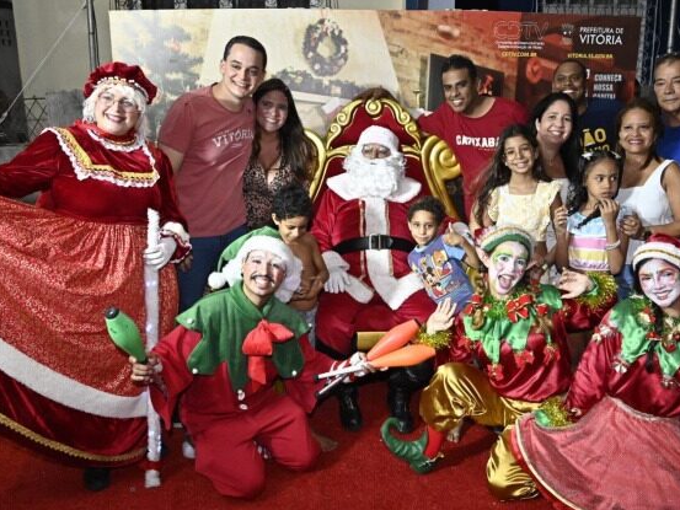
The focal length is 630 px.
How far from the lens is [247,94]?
3.55 m

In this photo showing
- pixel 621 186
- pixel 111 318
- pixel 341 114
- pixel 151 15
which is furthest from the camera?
pixel 151 15

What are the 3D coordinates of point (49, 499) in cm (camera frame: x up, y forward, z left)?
(-109, 282, 130)

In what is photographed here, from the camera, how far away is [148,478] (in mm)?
2899

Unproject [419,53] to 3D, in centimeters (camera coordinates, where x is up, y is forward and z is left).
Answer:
(197, 613, -78)

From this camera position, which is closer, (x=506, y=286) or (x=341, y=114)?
(x=506, y=286)

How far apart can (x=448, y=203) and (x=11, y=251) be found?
8.13ft

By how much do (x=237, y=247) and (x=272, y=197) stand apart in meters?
0.82

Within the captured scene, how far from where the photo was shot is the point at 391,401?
11.4 feet

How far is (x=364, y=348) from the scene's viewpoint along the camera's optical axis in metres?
3.47

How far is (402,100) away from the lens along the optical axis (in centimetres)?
637

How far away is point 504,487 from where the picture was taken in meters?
2.66

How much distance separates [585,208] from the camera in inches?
125

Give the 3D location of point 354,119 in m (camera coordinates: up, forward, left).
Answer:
(0.88, 4.06, -0.10)

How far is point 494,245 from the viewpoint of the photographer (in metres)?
2.79

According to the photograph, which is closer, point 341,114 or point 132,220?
point 132,220

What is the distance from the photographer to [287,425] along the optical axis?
3.03 meters

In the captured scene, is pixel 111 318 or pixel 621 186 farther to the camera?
pixel 621 186

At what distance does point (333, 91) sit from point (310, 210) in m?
3.33

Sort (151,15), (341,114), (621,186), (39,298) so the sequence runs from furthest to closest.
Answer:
(151,15)
(341,114)
(621,186)
(39,298)

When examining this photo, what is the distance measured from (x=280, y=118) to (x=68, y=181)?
1361 mm

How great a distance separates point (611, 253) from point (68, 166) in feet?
8.43

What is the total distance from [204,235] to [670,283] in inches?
93.3
